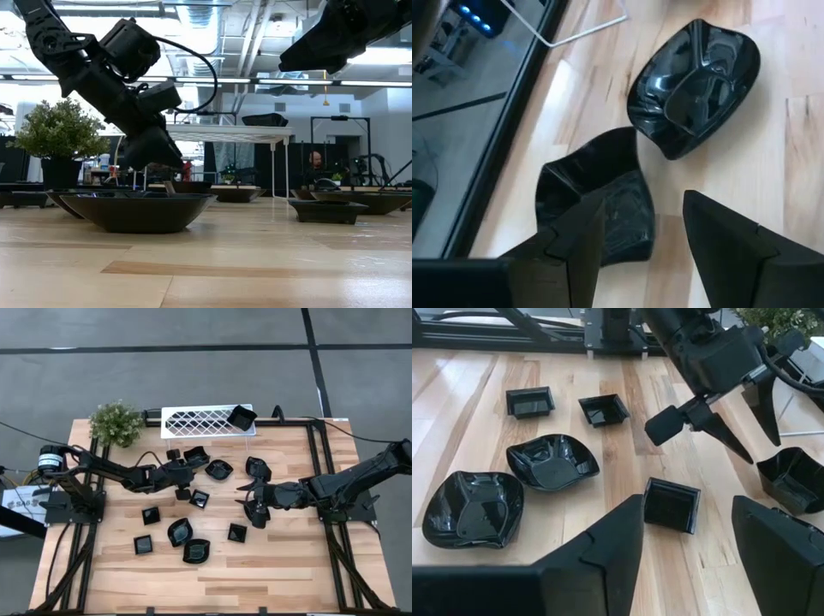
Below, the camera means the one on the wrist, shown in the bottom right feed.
**Check whether the square plate at (671, 505) sits less than 30 centimetres away from the jaw tips.
Options: No | Yes**
Yes

